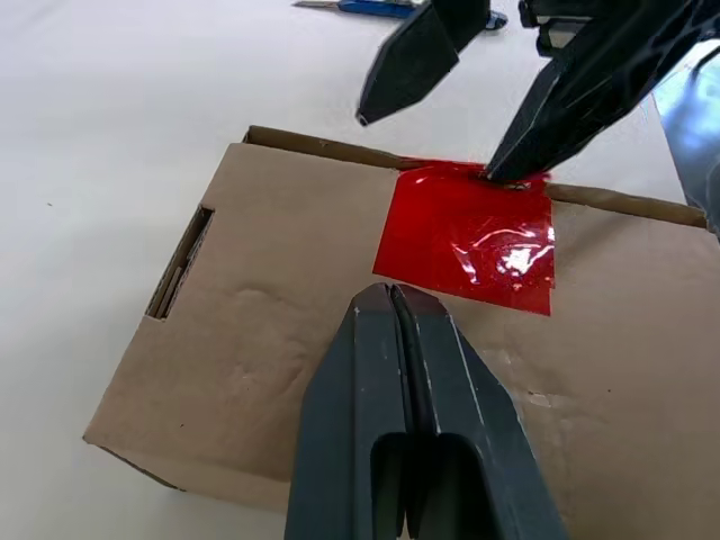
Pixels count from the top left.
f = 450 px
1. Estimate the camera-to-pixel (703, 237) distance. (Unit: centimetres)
11.5 cm, roughly.
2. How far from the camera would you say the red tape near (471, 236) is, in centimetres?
Somewhere near 11.5 cm.
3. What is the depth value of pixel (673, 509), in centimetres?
The camera is 8.3 cm from pixel (673, 509).
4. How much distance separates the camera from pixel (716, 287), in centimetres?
Close to 10.9 cm.
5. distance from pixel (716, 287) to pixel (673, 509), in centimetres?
Roughly 5.7 cm.
